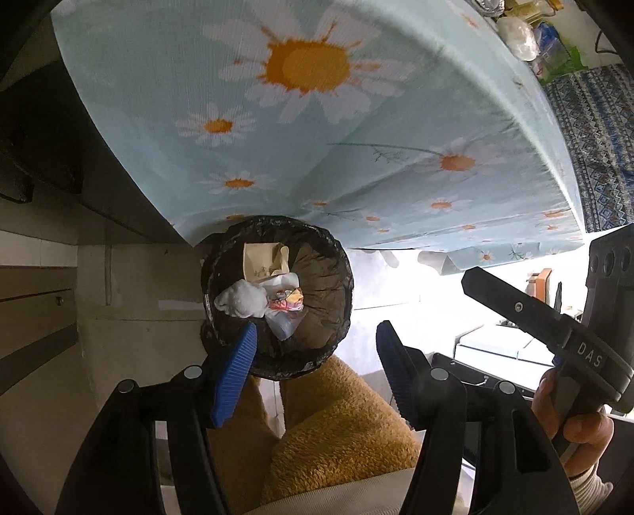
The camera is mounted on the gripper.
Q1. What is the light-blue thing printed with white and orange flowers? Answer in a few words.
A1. A daisy-patterned tablecloth

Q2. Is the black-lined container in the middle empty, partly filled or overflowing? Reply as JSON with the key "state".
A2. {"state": "partly filled"}

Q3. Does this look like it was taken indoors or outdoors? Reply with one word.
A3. Indoors

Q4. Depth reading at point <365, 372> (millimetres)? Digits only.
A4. 1089

